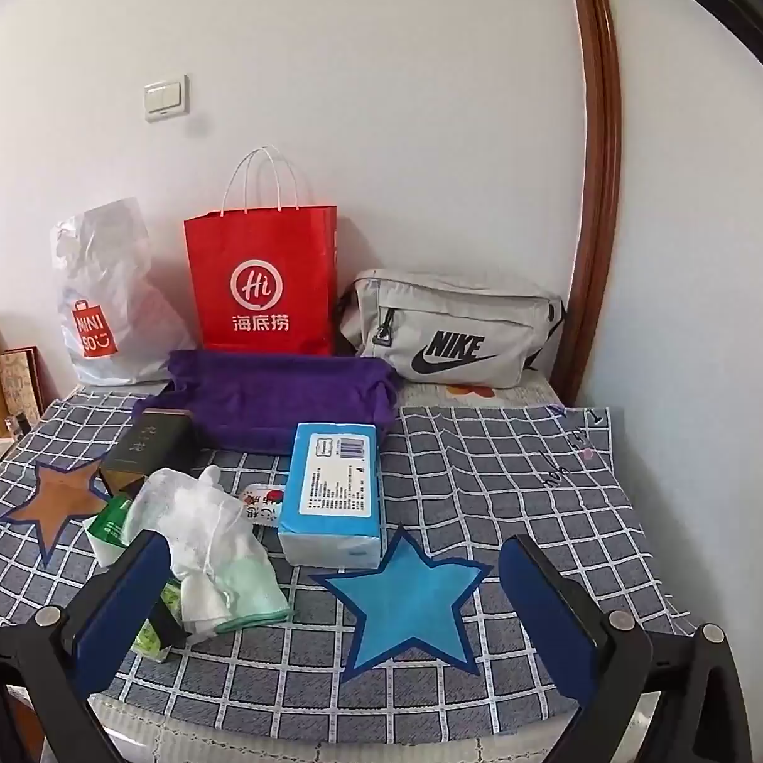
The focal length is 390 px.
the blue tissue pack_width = 88 mm
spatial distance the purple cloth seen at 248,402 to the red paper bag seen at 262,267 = 213 mm
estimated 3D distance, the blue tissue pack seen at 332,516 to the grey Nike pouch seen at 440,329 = 377 mm
